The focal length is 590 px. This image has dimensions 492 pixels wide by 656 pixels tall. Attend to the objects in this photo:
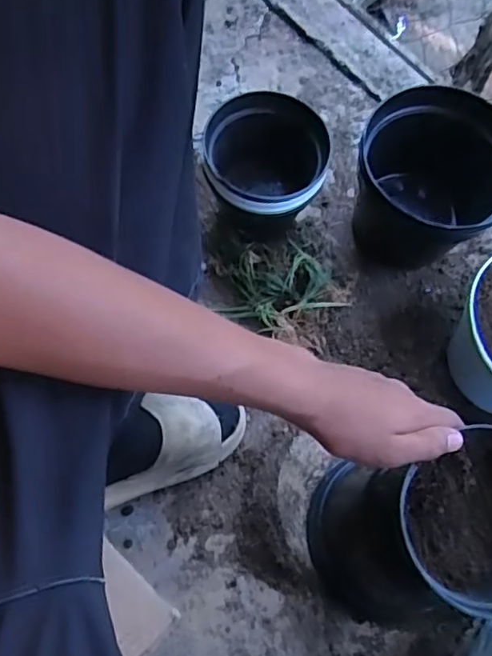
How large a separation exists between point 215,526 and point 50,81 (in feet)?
1.508

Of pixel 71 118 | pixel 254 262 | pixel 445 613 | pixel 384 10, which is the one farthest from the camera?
pixel 384 10

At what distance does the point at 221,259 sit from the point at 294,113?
0.182m

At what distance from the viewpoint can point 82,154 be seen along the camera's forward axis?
313 millimetres

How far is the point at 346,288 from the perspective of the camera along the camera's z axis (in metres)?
0.697

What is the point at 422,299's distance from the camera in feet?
2.375

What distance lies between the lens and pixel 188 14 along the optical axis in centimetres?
30.8

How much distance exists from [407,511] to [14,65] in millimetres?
389

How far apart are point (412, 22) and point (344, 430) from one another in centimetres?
99.5

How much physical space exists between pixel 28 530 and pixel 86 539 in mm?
31

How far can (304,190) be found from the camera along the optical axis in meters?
0.617

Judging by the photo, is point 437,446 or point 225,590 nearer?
point 437,446

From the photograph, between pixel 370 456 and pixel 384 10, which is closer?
pixel 370 456

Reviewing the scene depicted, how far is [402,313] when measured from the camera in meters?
0.715

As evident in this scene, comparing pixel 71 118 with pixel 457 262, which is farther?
pixel 457 262

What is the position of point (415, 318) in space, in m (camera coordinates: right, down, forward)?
(0.202, -0.010, 0.714)

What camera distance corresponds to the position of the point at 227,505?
2.021ft

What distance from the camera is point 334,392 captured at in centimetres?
39.3

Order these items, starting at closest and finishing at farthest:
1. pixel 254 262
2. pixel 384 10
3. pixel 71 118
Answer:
1. pixel 71 118
2. pixel 254 262
3. pixel 384 10

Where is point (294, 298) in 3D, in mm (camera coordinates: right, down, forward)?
(54, -33, 674)

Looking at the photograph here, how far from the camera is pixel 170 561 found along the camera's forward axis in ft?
1.942

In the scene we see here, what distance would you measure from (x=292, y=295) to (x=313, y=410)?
30.7cm

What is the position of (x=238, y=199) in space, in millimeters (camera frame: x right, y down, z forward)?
(-8, -131, 621)
